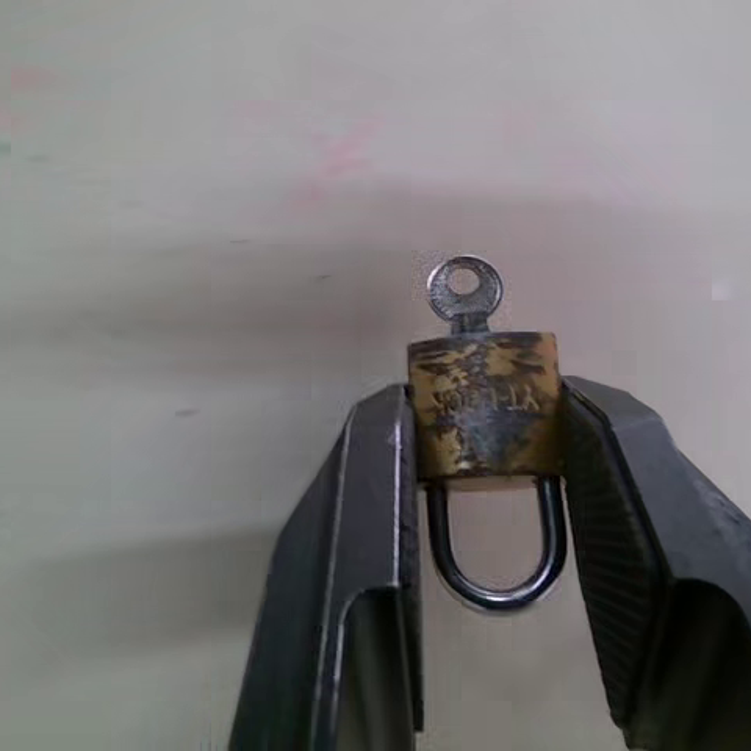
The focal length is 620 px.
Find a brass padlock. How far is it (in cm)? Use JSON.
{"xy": [485, 387], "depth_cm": 9.1}
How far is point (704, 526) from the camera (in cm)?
6.2
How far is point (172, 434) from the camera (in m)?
0.105
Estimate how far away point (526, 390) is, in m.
0.091
